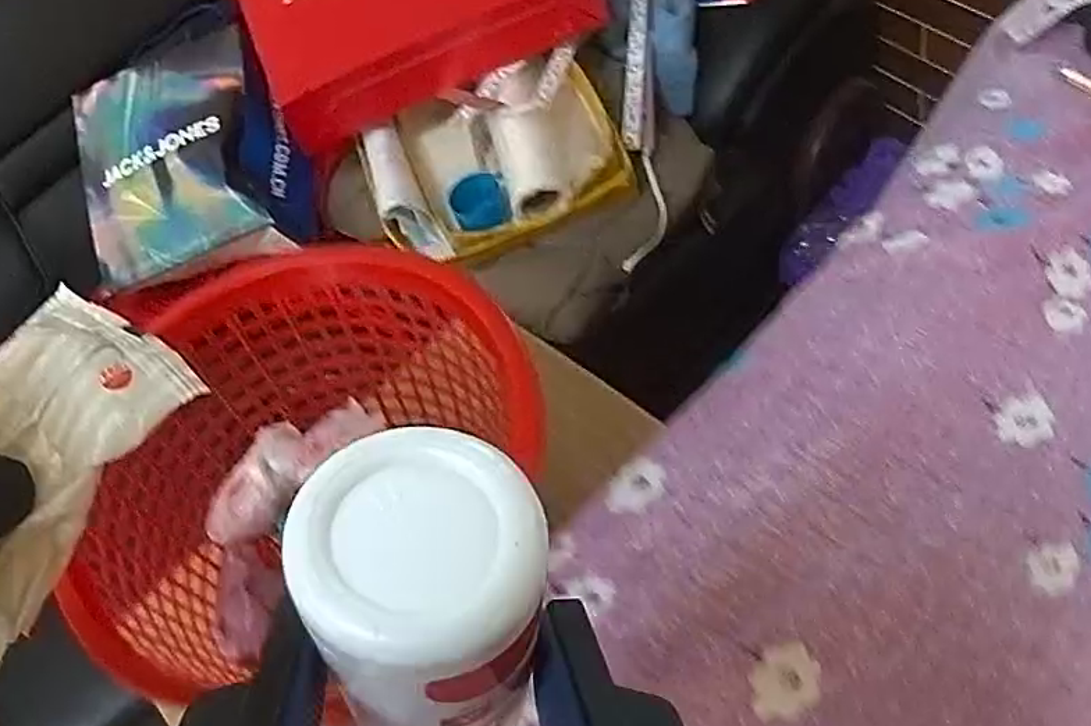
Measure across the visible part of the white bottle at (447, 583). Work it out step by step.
Physical size ≈ 3.0 cm
Edge pixels: (318, 651), (548, 530)
Size in the image = √((548 − 318)² + (651 − 530)²) = 260 px
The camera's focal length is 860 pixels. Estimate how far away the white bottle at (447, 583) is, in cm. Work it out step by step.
Depth = focal length × physical size / size in the image = 860 × 3.0 / 260 = 9.9 cm
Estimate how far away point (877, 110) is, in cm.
97.7
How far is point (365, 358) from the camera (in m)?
0.411
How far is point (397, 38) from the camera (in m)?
0.788
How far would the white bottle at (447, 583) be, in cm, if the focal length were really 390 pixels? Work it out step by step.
Depth = focal length × physical size / size in the image = 390 × 3.0 / 260 = 4.5 cm
